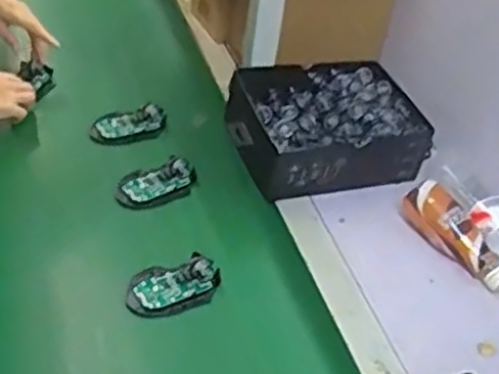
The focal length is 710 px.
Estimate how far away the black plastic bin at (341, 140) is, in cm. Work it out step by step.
Edge pixels: (230, 137), (429, 123)
True size ≈ 28.5 cm
Size in the image = √((429 − 230)² + (137 − 123)²) = 199 px
Distance from the camera = focal length × true size ÷ size in the image = 710 × 28.5 ÷ 199 = 101.7 cm
